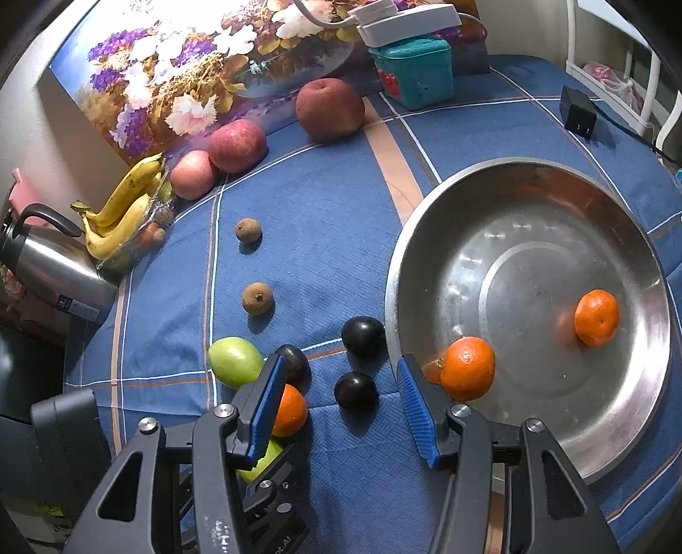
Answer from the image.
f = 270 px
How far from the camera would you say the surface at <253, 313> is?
Roughly 20.5 centimetres.
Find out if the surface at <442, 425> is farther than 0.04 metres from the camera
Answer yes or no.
yes
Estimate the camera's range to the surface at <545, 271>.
Around 15.4 centimetres.
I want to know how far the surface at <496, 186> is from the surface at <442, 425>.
Approximately 18.0 centimetres.
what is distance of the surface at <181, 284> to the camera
27.0 centimetres, roughly.
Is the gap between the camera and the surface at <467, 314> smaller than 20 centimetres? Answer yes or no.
yes
